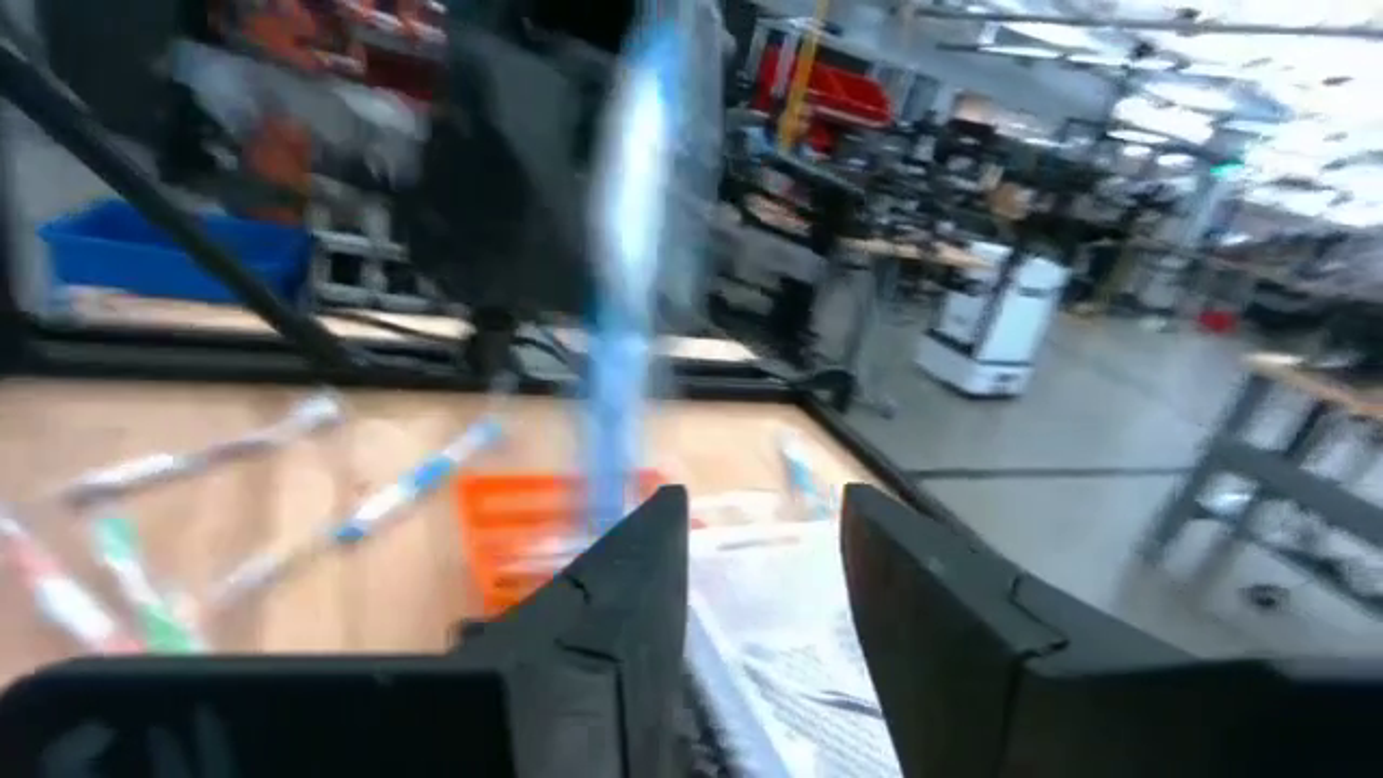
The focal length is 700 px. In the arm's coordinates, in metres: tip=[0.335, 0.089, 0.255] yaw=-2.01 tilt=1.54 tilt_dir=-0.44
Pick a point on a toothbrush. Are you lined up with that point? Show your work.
Toothbrush: pixel (271, 562)
Spot straight below the gripper: below the picture
Gap right in the picture ~ -0.219 m
Gap up in the picture ~ 0.246 m
Picture right, in the arm's axes = (cos(yaw), sin(yaw)) = (cos(-2.01), sin(-2.01)) = (-0.425, -0.905)
Picture up, in the arm's axes = (-sin(yaw), cos(yaw)) = (0.905, -0.425)
Move = gap right * picture right + gap up * picture up = -0.219 * (-0.425, -0.905) + 0.246 * (0.905, -0.425) = (0.316, 0.094) m
Target = tip + move = (0.335, 0.089) + (0.316, 0.094) = (0.651, 0.183) m
Distance to move = sqrt(0.316**2 + 0.094**2) = 0.330 m
Lined up (within 0.02 m)? 0.330 >= 0.02, so no
